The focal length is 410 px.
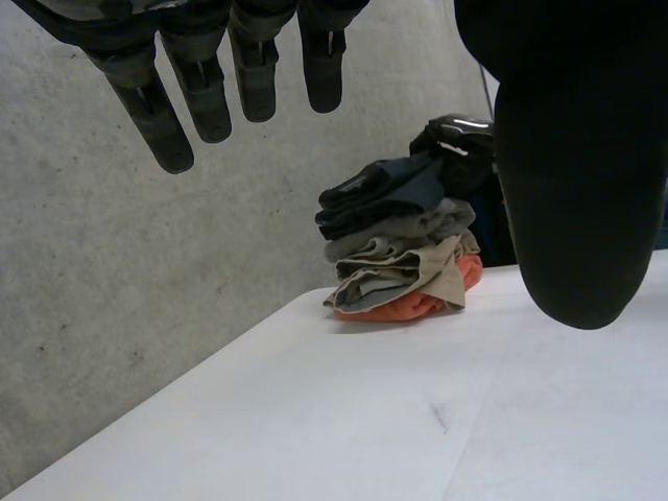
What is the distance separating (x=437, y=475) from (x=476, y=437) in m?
0.051

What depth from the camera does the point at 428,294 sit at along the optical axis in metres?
0.593

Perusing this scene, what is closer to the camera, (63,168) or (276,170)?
(63,168)

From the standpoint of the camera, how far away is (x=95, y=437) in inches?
23.63

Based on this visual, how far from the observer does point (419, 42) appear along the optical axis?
1.787m

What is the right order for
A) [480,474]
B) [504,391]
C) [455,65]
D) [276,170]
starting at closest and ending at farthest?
[480,474] → [504,391] → [276,170] → [455,65]

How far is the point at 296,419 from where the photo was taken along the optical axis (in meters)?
0.471

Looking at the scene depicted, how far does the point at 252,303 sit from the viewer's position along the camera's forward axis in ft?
2.908

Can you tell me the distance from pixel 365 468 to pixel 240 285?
0.567 m

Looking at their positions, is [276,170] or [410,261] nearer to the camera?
[410,261]

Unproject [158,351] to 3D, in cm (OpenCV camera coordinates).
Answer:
(-30.7, 16.9, 70.7)

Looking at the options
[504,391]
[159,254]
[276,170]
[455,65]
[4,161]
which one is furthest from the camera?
[455,65]

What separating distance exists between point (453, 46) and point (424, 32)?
12.65 inches

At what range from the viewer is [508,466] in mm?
314

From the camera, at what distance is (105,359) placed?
25.17 inches

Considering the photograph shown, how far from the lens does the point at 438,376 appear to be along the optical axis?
18.25 inches

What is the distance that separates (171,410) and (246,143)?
1.922 ft

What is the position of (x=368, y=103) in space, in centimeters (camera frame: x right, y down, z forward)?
(11.6, -51.2, 139.4)

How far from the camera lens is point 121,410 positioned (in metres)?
0.647

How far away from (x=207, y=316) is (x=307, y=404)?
0.373 metres

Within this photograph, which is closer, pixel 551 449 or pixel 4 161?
pixel 551 449

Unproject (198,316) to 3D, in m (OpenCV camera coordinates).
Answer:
(-0.259, 0.119, 0.778)

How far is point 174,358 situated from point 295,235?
1.376ft
